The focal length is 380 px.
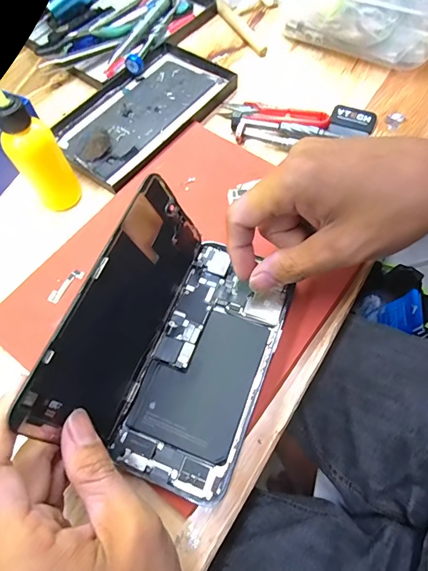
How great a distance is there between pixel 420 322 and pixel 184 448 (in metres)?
0.71

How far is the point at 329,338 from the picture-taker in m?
0.27

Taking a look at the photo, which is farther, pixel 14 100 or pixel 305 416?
pixel 305 416

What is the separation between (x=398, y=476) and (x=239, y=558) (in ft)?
0.58

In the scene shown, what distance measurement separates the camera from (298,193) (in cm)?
19.7

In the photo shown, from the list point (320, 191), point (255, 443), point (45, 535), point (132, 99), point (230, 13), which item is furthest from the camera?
point (230, 13)

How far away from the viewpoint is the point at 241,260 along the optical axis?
0.24m

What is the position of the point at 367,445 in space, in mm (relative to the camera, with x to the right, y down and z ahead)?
(162, 170, 406)

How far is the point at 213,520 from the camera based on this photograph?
0.22 m

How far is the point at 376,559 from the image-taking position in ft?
1.17

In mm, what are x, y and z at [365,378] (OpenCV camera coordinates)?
(169, 104, 427)

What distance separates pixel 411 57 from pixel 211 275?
0.989 feet

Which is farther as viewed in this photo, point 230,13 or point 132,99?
point 230,13

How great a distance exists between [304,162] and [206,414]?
15.6 cm

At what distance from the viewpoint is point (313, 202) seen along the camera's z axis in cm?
19.9

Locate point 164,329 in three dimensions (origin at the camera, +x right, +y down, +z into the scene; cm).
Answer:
(-3.3, 2.9, 25.8)

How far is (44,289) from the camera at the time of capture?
0.28 meters

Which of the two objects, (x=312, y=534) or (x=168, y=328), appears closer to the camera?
(x=168, y=328)

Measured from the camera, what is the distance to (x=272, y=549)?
386mm

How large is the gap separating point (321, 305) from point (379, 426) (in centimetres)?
22.1

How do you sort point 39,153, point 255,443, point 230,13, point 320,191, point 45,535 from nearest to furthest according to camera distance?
point 45,535
point 320,191
point 255,443
point 39,153
point 230,13

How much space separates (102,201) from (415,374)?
361 mm

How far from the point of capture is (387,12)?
0.34 meters
